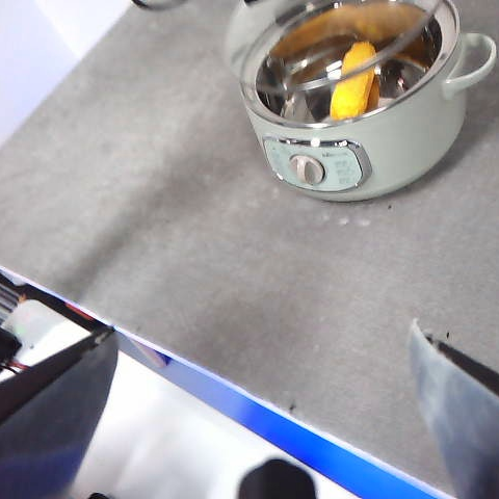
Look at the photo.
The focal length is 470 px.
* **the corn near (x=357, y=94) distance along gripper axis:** 41.1 cm.
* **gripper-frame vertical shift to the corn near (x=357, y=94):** 4.4 cm up.
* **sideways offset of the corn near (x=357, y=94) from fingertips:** 9.2 cm to the right.
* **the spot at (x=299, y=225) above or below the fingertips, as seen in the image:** Above.
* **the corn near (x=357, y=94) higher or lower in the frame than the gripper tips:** Higher.
